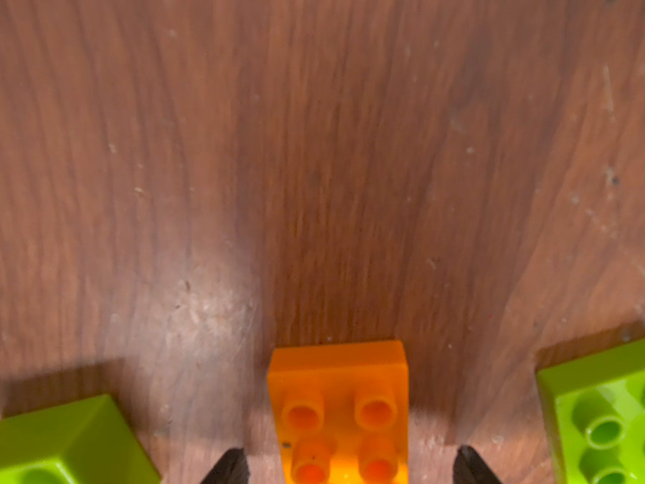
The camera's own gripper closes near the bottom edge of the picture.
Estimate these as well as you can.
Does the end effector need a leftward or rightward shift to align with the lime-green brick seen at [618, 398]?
right
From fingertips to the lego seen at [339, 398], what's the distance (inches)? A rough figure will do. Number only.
1
